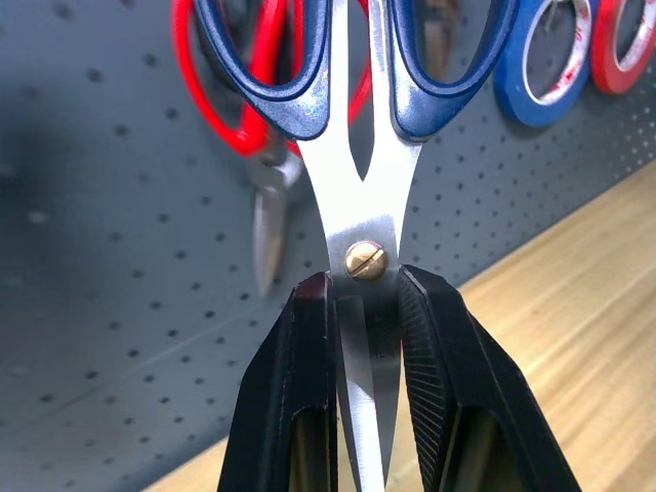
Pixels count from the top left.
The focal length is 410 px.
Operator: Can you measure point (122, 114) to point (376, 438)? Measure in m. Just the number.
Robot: 0.171
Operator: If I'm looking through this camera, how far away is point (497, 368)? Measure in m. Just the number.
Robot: 0.066
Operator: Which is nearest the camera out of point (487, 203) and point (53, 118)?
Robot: point (53, 118)
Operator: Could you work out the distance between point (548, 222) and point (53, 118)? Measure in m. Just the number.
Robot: 0.430
